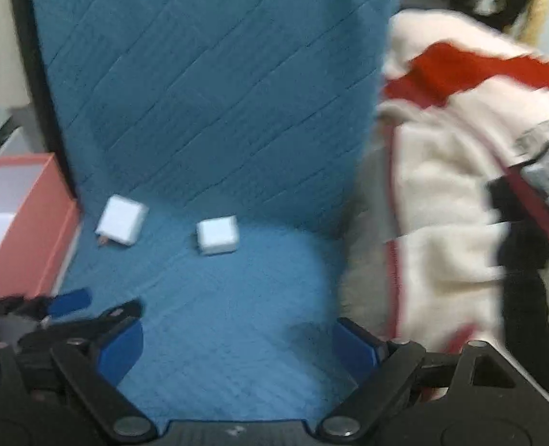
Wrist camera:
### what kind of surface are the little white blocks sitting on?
blue quilted fabric

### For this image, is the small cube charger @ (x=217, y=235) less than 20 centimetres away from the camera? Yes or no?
no

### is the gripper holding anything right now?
no, nothing between its jaws

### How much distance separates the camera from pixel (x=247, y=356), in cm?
about 34.9 centimetres

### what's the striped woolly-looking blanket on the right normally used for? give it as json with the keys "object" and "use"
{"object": "striped blanket", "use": "keeping warm"}

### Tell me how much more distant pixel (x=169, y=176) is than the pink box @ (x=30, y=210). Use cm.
about 9.2 centimetres

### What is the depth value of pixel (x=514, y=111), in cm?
about 31.6 centimetres

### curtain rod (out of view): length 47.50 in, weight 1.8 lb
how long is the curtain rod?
the curtain rod is 47.50 in long.

